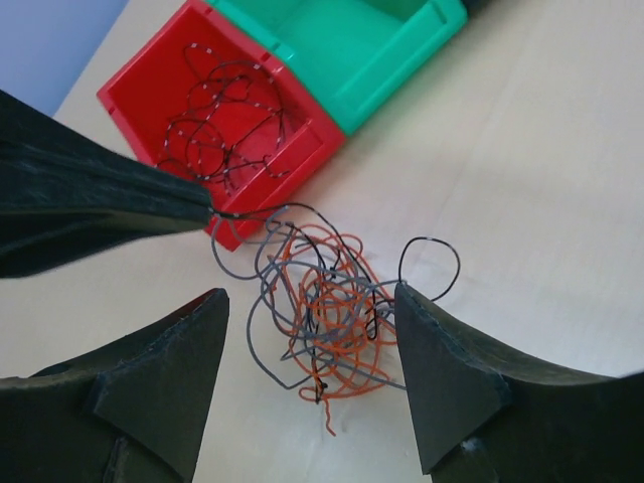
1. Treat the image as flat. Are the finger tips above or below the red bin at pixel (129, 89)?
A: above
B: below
B
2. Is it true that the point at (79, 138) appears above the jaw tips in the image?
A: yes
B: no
A
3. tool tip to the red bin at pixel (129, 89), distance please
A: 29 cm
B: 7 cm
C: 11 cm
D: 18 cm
A
